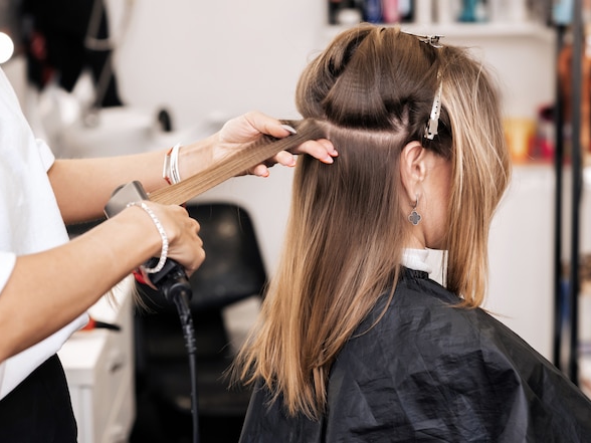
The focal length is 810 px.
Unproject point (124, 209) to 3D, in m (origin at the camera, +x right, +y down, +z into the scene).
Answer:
(-0.20, -0.01, 0.93)

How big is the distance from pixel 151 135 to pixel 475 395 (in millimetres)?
1742

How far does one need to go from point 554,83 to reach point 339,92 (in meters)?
2.09

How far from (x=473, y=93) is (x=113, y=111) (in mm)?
1797

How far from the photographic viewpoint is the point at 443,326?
1.19 metres

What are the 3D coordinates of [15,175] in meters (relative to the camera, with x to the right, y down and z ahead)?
(-0.36, -0.06, 1.05)

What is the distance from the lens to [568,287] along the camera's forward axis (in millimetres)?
2710

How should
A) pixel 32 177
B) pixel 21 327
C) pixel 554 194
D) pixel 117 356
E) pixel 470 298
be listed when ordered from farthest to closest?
1. pixel 554 194
2. pixel 117 356
3. pixel 470 298
4. pixel 32 177
5. pixel 21 327

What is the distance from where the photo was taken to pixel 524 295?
10.0 feet

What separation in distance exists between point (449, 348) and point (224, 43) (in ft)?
6.83

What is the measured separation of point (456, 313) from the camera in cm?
120

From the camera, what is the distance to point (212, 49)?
301 centimetres

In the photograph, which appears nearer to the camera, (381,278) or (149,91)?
(381,278)

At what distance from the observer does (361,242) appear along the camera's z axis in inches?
48.4

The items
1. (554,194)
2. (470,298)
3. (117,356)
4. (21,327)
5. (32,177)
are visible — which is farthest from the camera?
(554,194)

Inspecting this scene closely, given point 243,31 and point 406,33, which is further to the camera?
point 243,31

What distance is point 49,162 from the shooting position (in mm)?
1252

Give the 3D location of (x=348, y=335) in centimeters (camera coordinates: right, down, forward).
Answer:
(8, 17, 122)

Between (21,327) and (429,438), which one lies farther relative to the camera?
(429,438)

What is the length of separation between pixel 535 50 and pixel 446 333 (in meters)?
2.20

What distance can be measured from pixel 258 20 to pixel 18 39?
86 centimetres

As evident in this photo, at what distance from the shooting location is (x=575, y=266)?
2.61m

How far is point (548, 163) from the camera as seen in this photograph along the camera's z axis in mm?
3013
